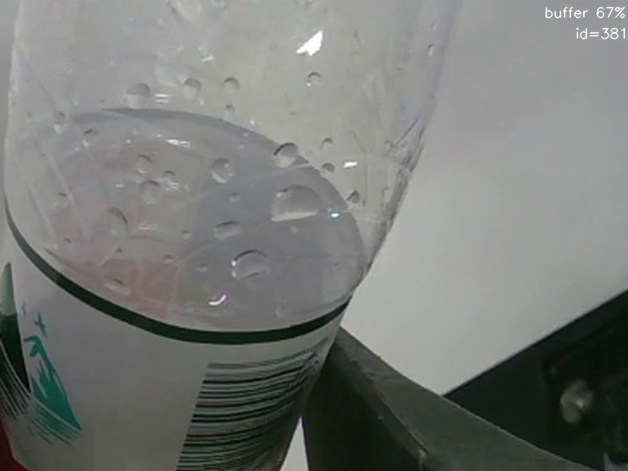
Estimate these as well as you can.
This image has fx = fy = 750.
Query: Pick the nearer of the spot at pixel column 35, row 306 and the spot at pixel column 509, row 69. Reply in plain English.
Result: In this photo, of the spot at pixel column 35, row 306 and the spot at pixel column 509, row 69, the one closer to the camera is the spot at pixel column 35, row 306.
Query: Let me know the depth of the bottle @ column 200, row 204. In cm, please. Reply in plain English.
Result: The depth of the bottle @ column 200, row 204 is 9.6 centimeters.
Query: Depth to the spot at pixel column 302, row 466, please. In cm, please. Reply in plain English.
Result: The camera sees the spot at pixel column 302, row 466 at a depth of 41.7 centimeters.
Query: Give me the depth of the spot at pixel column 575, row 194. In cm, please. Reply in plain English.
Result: From where the picture was taken, the spot at pixel column 575, row 194 is about 50.3 centimeters away.
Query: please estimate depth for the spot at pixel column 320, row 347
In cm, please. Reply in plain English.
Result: The estimated depth of the spot at pixel column 320, row 347 from the camera is 11.0 centimeters.
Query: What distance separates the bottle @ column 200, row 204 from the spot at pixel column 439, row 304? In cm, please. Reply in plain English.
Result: The segment joining the bottle @ column 200, row 204 and the spot at pixel column 439, row 304 has a length of 37.0 centimeters.
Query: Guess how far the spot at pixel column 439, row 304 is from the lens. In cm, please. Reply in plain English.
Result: The range from the camera to the spot at pixel column 439, row 304 is 45.3 centimeters.
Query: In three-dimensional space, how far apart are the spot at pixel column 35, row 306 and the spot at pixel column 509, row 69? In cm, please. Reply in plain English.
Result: The estimated distance from the spot at pixel column 509, row 69 to the spot at pixel column 35, row 306 is 39.3 centimeters.
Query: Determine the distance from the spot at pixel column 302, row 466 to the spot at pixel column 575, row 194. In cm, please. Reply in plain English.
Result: The direct distance between the spot at pixel column 302, row 466 and the spot at pixel column 575, row 194 works out to 24.2 centimeters.
